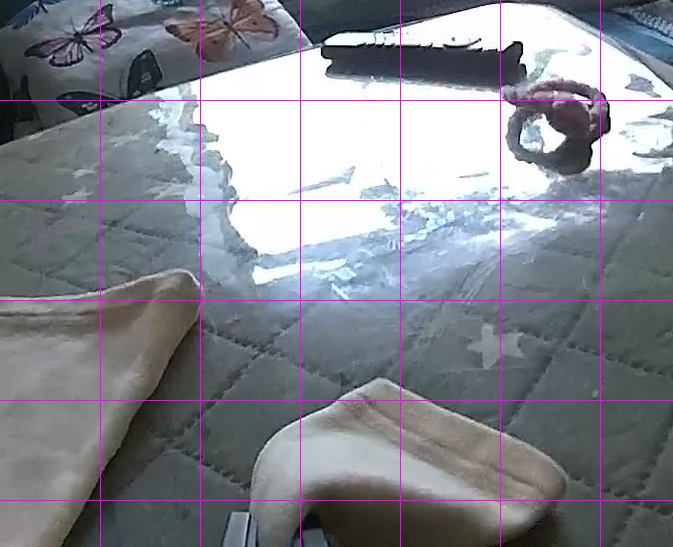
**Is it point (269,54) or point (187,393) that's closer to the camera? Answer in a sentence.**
Point (187,393) is closest.

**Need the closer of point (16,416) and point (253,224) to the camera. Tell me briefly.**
point (16,416)

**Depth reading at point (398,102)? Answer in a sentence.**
It's 50.5 centimeters away.

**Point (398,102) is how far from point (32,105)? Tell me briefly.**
Estimated: 127.5 centimeters.

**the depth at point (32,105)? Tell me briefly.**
Roughly 153.4 centimeters from the viewpoint.

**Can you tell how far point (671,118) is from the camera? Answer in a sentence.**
That's 41.1 centimeters.

